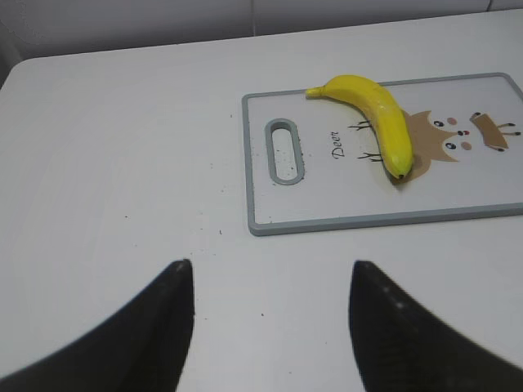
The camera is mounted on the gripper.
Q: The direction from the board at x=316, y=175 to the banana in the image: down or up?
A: Up.
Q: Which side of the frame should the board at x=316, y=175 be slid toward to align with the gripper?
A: Left.
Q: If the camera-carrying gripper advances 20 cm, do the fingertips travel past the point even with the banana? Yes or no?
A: No.
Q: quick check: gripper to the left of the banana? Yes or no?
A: Yes.
